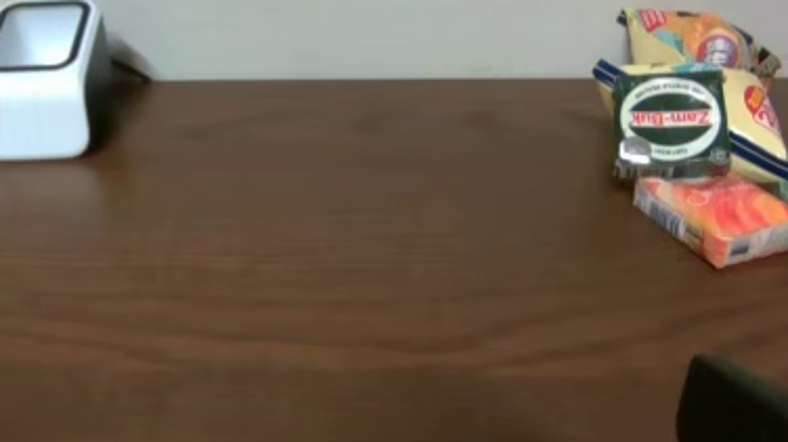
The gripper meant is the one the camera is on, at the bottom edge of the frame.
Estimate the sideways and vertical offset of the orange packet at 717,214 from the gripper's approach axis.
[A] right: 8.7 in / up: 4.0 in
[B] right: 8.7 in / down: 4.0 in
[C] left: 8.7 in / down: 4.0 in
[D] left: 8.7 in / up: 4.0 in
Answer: [B]
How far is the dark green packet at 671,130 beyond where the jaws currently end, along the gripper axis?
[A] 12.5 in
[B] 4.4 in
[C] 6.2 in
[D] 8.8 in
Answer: [A]
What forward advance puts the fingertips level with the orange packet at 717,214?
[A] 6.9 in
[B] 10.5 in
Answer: [B]
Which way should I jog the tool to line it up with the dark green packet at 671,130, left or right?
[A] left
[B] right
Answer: [B]
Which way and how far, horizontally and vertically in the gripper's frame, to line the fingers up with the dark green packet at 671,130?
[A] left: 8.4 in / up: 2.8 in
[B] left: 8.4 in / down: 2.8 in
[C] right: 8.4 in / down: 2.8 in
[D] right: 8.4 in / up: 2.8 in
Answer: [C]
